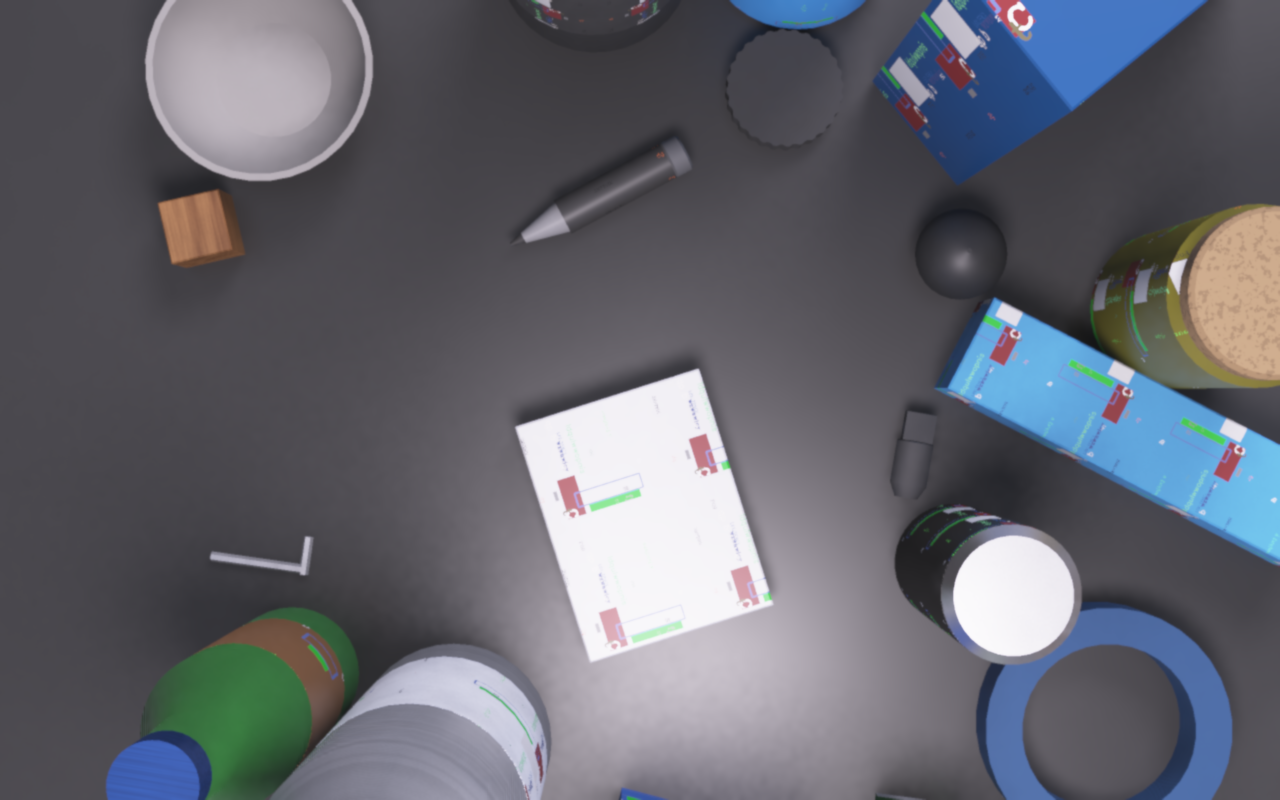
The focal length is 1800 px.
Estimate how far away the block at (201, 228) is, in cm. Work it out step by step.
Physical size ≈ 3.1 cm
Opposite edges: (166, 236), (237, 220)
Size in pixels = √((237 − 166)² + (236 − 220)²) = 73 px
Distance from the camera = focal length × physical size / size in pixels = 1800 × 3.1 / 73 = 76.4 cm
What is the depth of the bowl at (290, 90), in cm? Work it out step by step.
Physical size ≈ 9.4 cm
Opposite edges: (148, 90), (369, 90)
Size in pixels = 369 − 148 = 221 px
Distance from the camera = focal length × physical size / size in pixels = 1800 × 9.4 / 221 = 76.6 cm
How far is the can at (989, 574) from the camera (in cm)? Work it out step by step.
Physical size ≈ 5.0 cm
Opposite edges: (964, 645), (1009, 520)
Size in pixels = √((1009 − 964)² + (645 − 520)²) = 133 px
Distance from the camera = focal length × physical size / size in pixels = 1800 × 5.0 / 133 = 67.7 cm
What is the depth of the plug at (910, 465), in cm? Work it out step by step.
Physical size ≈ 3.8 cm
Opposite edges: (905, 497), (920, 413)
Size in pixels = √((920 − 905)² + (497 − 413)²) = 85 px
Distance from the camera = focal length × physical size / size in pixels = 1800 × 3.8 / 85 = 80.5 cm
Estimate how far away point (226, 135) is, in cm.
79.8
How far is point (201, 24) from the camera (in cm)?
79.2
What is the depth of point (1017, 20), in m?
0.592
